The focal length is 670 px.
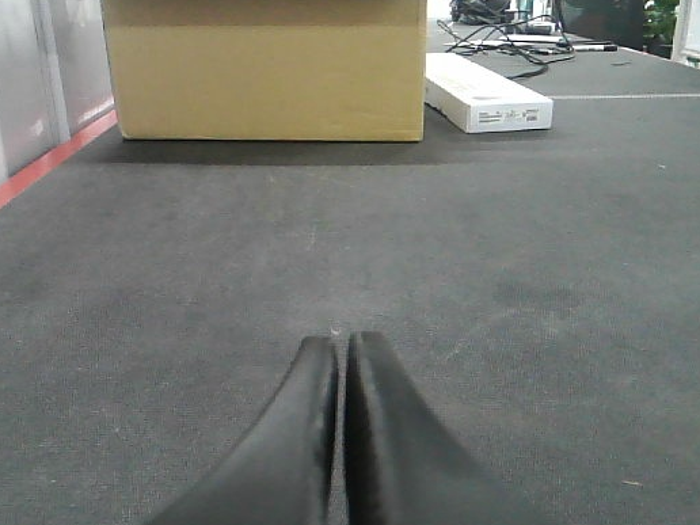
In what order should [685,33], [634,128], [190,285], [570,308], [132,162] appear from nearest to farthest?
1. [570,308]
2. [190,285]
3. [132,162]
4. [634,128]
5. [685,33]

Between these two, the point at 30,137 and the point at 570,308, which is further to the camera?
the point at 30,137

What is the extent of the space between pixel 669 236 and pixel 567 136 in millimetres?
390

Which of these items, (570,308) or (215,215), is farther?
(215,215)

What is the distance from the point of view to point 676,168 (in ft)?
2.791

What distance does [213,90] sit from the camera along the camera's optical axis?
946 millimetres

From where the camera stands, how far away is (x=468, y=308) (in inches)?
20.53

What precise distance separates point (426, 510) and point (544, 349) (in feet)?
1.375

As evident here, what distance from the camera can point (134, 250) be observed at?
0.624 m

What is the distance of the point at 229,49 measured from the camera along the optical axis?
0.918 metres

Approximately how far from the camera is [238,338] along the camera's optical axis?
48.3 cm

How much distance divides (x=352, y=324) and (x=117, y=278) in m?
0.212

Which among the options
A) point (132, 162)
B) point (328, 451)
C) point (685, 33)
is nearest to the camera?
point (328, 451)

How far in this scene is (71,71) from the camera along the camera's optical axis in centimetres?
107.4

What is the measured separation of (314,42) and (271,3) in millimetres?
76

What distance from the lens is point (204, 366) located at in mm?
450

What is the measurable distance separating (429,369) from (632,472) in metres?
0.133

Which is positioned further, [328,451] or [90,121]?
[90,121]

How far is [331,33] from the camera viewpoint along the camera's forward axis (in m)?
0.905

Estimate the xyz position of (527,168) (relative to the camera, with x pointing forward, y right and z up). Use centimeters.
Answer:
(85.3, 22.6, 12.0)

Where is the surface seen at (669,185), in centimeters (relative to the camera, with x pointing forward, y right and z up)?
(79.2, 37.5, 9.1)

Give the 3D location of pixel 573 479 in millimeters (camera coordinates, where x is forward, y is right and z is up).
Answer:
(358, 114, -111)

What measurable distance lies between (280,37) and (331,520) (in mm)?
726
